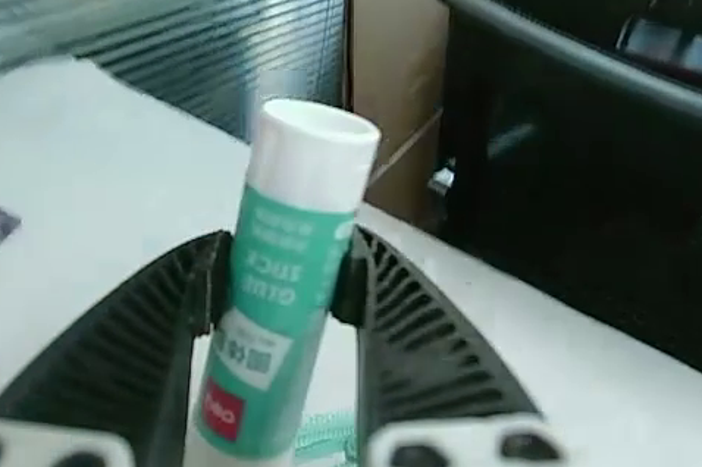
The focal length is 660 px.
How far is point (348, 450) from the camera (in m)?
0.410
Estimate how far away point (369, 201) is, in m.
1.379
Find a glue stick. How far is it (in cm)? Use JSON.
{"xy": [315, 149], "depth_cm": 12.1}
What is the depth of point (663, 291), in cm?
62.9
